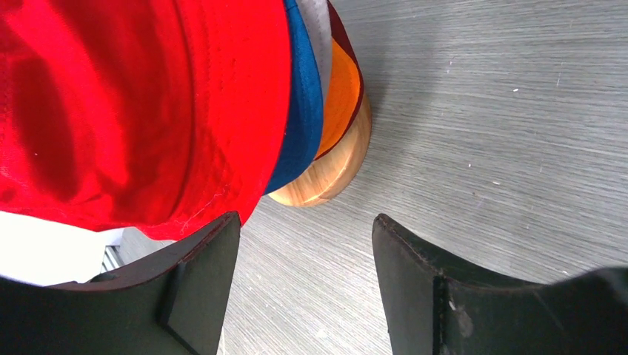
Robot, how far forward along the gripper's pointing direction is the round wooden stand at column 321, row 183 from your fingertips?
A: 6.8 centimeters B: 10.7 centimeters C: 2.8 centimeters D: 4.4 centimeters
B
which way to nudge the arm for the round wooden stand, left or right
A: left B: right
B
Sideways, where's the red hat at column 144, row 81 compared to the fingertips?
A: left: 7.5 centimeters B: right: 7.5 centimeters
A
By how much should the gripper move forward to bring its tips level with the red hat at column 144, row 81?
A: 11.0 centimeters B: 7.4 centimeters C: 3.4 centimeters D: 5.0 centimeters
D
Question for the scene: gripper goes 10 centimeters ahead in its facing direction — is the blue hat at column 304, row 129 still beyond it?
A: No B: Yes
A
